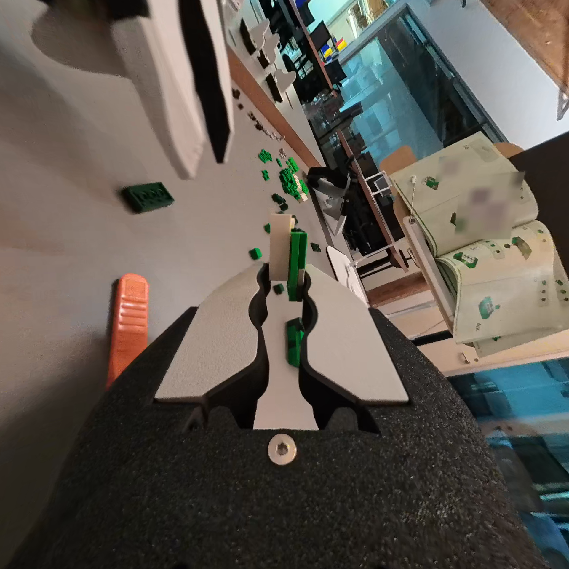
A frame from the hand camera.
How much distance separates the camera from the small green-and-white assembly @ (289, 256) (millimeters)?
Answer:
Around 115 mm.
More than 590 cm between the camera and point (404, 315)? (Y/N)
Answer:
N
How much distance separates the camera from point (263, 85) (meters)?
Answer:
0.482 m.
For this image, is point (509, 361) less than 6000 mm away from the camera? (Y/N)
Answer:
Y
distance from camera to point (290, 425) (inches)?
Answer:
Roughly 8.1 in.
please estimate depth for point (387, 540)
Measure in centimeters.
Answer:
Close to 3.9 cm.
